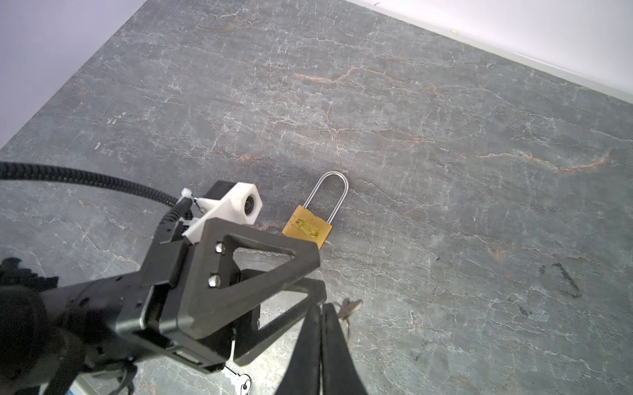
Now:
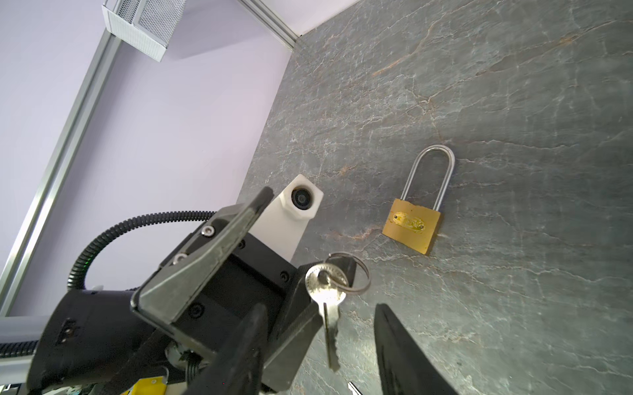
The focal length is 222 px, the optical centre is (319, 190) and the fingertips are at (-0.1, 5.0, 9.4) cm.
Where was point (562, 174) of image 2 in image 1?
[398, 219]
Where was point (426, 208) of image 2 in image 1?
[322, 220]
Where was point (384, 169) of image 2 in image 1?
[290, 173]
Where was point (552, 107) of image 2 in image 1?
[402, 176]
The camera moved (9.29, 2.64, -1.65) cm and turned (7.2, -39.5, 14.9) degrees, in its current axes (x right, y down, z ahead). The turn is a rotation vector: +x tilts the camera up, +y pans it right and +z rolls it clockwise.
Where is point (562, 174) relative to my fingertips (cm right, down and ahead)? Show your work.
Match in image 1: (398, 219)
Lens distortion: small
Corrected for the turn = (398, 219) rotated by (-7.2, 39.5, -14.9) degrees = (715, 214)
Disparity in x = 715 − 562 = 153 px
Pixels from centre = 715 − 319 = 396 px
Depth = (focal length × move right − pixels from centre × move ahead) ÷ disparity = (222 × 9.29 − 396 × (-1.65)) ÷ 153 = (2062.38 − (-653.4)) ÷ 153 = 2715.78 ÷ 153 = 17.8 cm
Right of the camera = (x − centre x) × depth ÷ focal length = (562 − 319) × 17.8 ÷ 222 = 19.5 cm
Down from the camera = (y − centre y) × depth ÷ focal length = (174 − 190) × 17.8 ÷ 222 = -1.3 cm
From the fingertips = (right, down, depth) − fingertips = (19.5, -1.3, 17.8) − (-0.1, 5.0, 9.4) = (19.6, -6.3, 8.4) cm
Would the fingertips close on that exact spot? no
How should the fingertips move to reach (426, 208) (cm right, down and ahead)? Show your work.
Match in image 1: (322, 220)
Lens distortion: small
Corrected for the turn = (322, 220) rotated by (-7.2, 39.5, -14.9) degrees = (525, 237)
Disparity in x = 525 − 426 = 99 px
Pixels from centre = 525 − 319 = 206 px
Depth = (focal length × move right − pixels from centre × move ahead) ÷ disparity = (222 × 9.29 − 206 × (-1.65)) ÷ 99 = (2062.38 − (-339.9)) ÷ 99 = 2402.28 ÷ 99 = 24.3 cm
Right of the camera = (x − centre x) × depth ÷ focal length = (426 − 319) × 24.3 ÷ 222 = 11.7 cm
Down from the camera = (y − centre y) × depth ÷ focal length = (208 − 190) × 24.3 ÷ 222 = 2.0 cm
From the fingertips = (right, down, depth) − fingertips = (11.7, 2.0, 24.3) − (-0.1, 5.0, 9.4) = (11.8, -3.0, 14.9) cm
Would the fingertips close on that exact spot? no
